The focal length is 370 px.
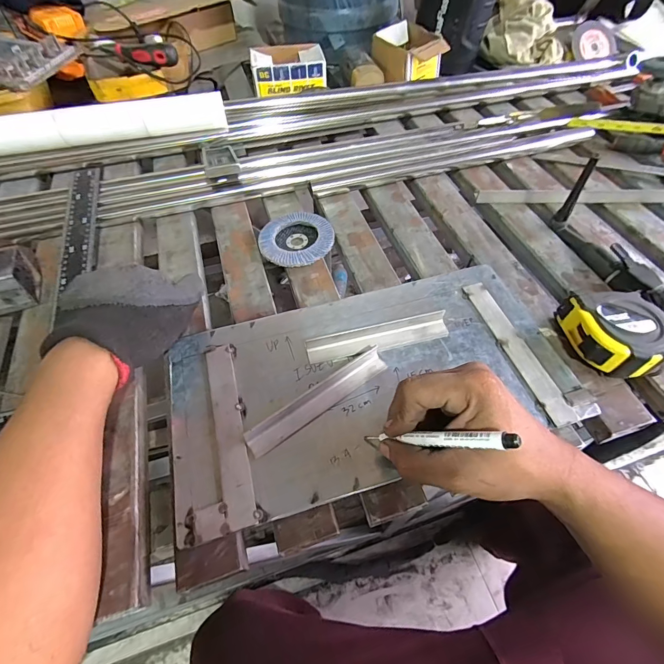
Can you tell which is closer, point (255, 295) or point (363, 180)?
point (255, 295)

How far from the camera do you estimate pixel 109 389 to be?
295mm

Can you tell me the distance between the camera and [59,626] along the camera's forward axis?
0.22 meters

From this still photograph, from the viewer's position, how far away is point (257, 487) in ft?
1.00

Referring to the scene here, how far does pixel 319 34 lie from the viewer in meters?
0.76

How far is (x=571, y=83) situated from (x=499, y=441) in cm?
80.8

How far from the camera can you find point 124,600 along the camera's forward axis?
26.3cm

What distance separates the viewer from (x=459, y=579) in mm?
970

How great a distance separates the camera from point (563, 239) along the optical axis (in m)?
0.48

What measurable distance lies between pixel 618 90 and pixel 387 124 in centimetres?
43.0

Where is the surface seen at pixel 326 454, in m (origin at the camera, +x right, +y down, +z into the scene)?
(-0.005, 0.107, 0.319)

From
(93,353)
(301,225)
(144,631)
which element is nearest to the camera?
(93,353)

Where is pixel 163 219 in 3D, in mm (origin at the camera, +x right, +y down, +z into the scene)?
(-232, -155, 504)

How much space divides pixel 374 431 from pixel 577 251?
1.177 ft

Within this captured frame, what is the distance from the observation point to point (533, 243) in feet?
1.55

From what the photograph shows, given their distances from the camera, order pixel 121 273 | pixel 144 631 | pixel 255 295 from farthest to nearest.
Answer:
pixel 144 631 > pixel 255 295 > pixel 121 273

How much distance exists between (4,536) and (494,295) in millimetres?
463

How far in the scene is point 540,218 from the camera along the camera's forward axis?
1.654 feet

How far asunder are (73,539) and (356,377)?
0.806 ft

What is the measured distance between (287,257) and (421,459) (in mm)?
284

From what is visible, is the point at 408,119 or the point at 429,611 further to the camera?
the point at 429,611

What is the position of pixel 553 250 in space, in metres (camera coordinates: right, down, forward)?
(0.281, -0.104, 0.465)

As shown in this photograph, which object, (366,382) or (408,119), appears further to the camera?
(408,119)
